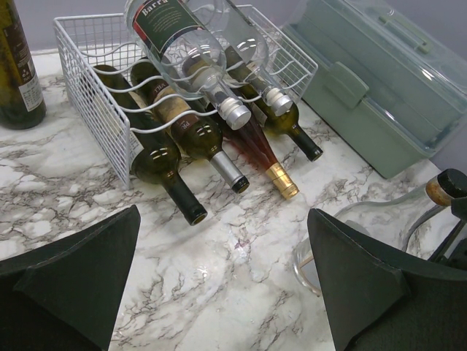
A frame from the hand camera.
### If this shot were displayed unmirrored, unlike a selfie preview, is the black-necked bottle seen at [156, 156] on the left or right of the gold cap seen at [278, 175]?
left

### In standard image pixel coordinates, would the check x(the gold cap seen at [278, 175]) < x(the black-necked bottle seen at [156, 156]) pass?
no

